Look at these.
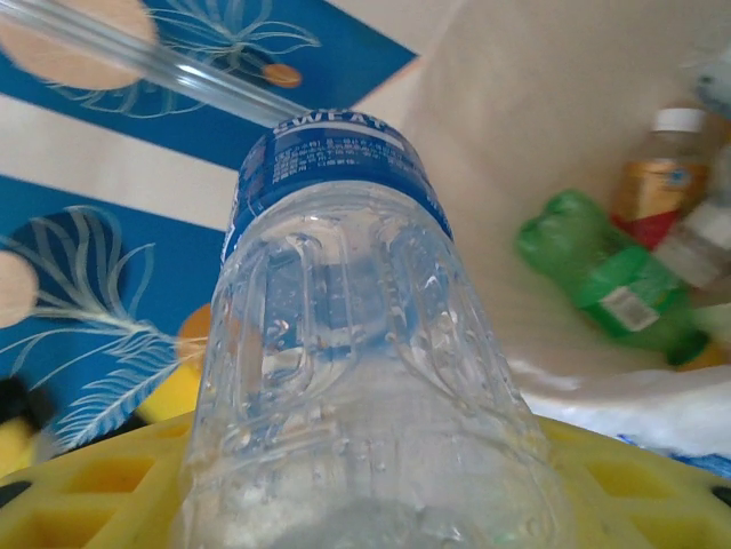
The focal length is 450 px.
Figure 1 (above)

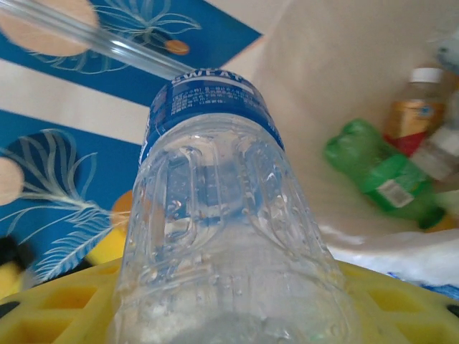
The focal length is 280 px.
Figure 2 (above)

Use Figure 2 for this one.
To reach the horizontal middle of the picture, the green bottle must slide left.
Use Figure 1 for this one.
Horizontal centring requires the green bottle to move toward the left.
